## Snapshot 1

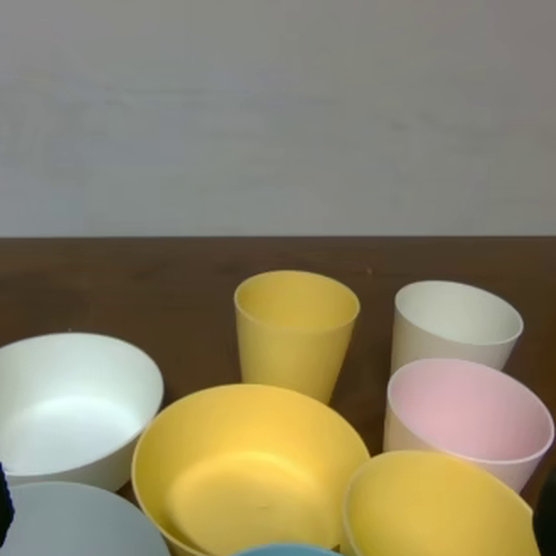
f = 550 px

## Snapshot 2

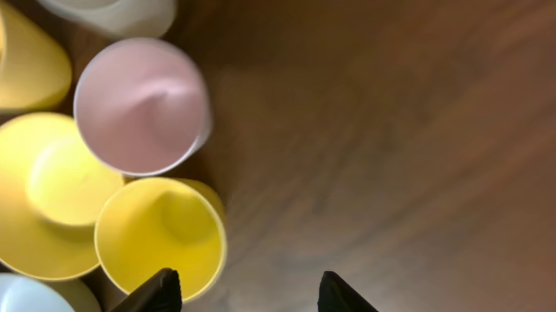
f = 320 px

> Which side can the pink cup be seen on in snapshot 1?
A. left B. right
B
